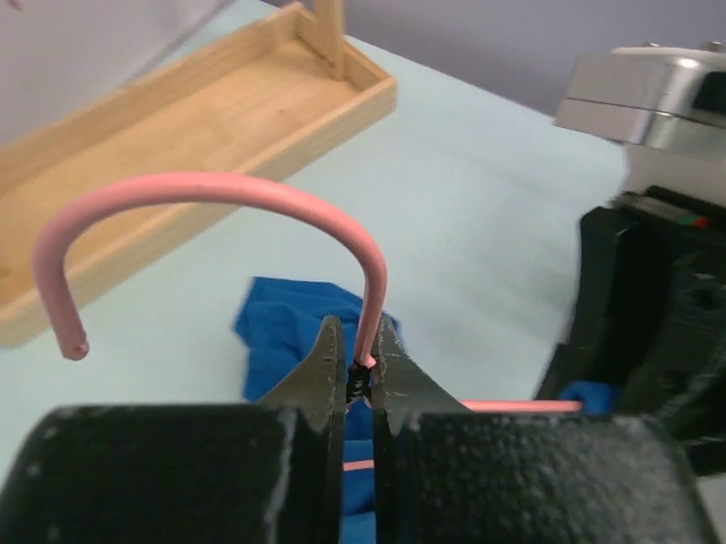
Input: Does this frame include the pink hook?
Output: yes
Input: At which pixel can you see a blue cloth, and how far away, in centimetres?
Output: (284, 322), 46.9 cm
